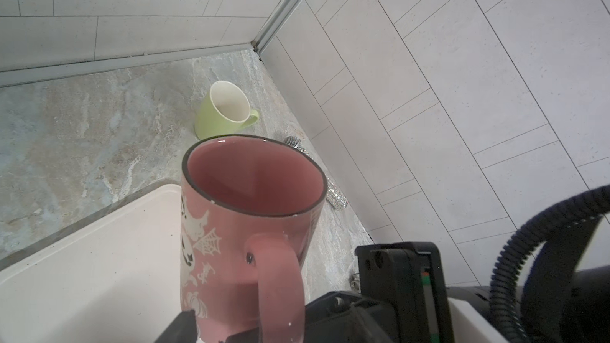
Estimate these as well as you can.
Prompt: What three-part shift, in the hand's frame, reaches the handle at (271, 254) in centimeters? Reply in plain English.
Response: 0.1 cm to the left, 1.1 cm up and 2.0 cm forward, gripper frame.

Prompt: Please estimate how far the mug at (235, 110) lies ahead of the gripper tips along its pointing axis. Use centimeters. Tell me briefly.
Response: The mug at (235, 110): 43.0 cm.

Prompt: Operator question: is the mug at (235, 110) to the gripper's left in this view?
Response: yep

